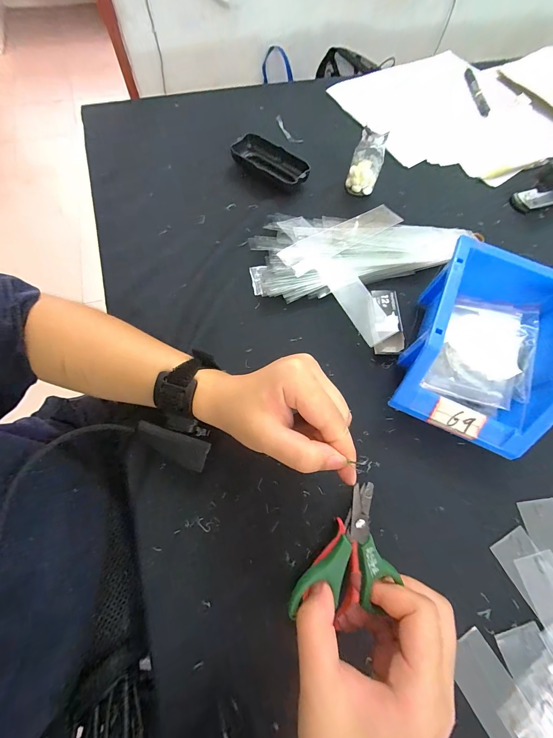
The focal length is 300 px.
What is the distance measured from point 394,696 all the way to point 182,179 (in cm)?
55.2

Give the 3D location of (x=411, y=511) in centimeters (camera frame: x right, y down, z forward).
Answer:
(12.9, 13.6, 28.7)

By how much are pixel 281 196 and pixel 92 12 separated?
1.865 metres

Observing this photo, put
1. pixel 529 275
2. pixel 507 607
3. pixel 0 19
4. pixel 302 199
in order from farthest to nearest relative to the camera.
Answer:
1. pixel 0 19
2. pixel 302 199
3. pixel 529 275
4. pixel 507 607

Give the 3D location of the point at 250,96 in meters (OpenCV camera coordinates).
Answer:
(-0.041, -0.427, 0.470)

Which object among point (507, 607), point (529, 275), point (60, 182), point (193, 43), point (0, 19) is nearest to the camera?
point (507, 607)

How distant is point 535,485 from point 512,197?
389 mm

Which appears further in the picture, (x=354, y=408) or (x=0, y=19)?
(x=0, y=19)

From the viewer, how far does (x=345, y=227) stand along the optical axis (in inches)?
15.27

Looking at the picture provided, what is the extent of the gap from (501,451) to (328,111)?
20.91 inches

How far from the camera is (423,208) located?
420 mm

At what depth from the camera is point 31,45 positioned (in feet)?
5.043

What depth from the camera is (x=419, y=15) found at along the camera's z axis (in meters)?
1.000

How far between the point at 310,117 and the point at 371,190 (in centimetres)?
15.9

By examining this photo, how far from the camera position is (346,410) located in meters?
0.214

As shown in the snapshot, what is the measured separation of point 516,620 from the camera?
25.9 cm

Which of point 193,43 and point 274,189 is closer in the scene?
point 274,189

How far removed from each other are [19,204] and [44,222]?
0.103 meters

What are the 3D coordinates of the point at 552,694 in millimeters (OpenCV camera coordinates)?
(216, 254, 235)

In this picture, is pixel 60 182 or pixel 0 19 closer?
pixel 60 182

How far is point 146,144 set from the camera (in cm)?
43.7

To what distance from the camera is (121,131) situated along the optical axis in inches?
17.23

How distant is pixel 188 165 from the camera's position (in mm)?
434
